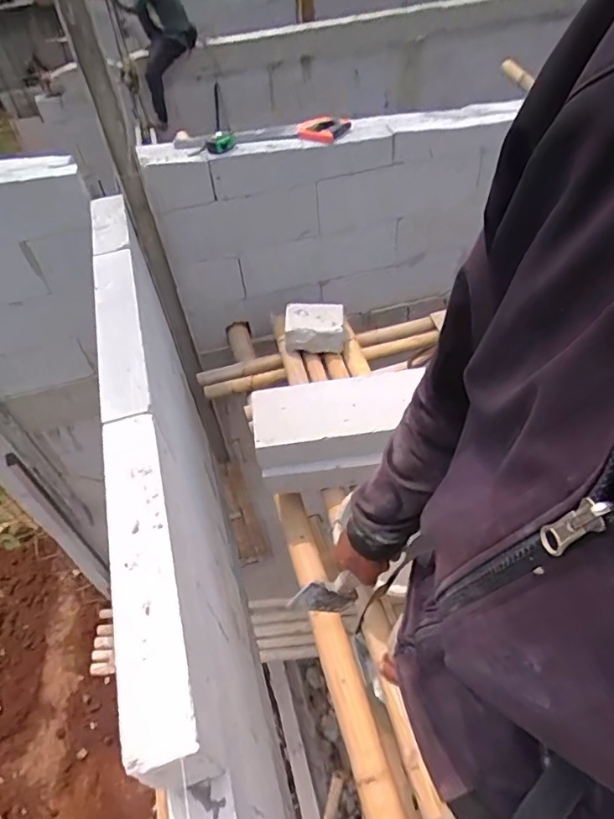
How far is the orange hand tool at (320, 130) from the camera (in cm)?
173.6
